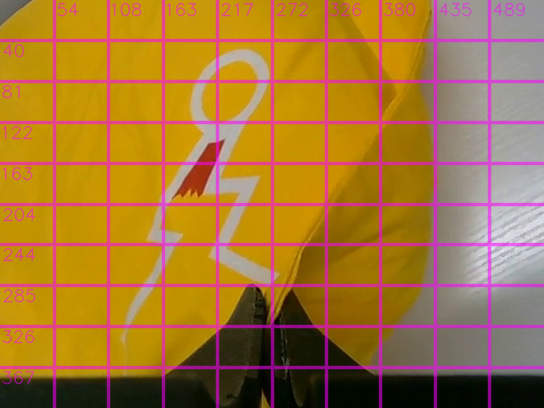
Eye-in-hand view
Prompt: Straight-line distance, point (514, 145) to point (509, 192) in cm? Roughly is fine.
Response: Around 3 centimeters, point to point.

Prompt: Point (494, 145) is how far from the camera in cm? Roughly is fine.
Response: 28 centimeters or so.

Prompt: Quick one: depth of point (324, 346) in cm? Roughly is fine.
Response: That's 9 centimeters.

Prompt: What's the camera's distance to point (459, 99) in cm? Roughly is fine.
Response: About 29 centimeters from the camera.

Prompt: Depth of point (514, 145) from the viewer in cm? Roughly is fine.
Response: It's 28 centimeters away.

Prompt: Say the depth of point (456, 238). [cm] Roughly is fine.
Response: Point (456, 238) sits about 28 centimeters away.

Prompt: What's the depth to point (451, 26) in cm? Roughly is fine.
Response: Approximately 30 centimeters.

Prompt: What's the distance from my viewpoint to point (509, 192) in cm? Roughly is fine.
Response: Approximately 27 centimeters.

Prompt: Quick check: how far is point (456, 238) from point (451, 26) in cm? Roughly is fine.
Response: approx 14 centimeters

